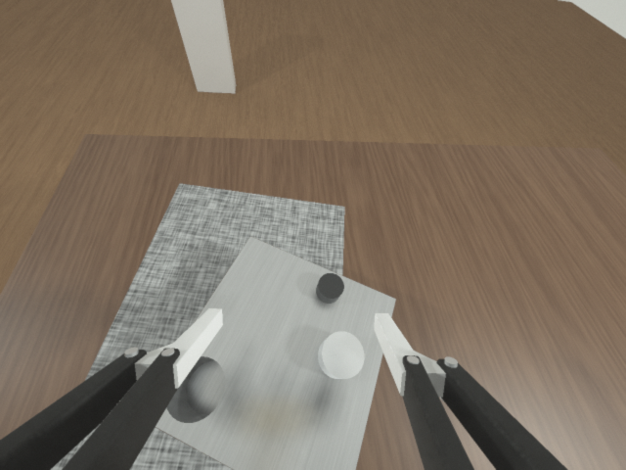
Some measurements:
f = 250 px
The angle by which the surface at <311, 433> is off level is 0°.
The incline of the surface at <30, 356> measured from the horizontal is 0°.
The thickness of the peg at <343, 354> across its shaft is 34 millimeters.
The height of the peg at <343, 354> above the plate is 25 millimeters.
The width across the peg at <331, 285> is 25 millimeters.
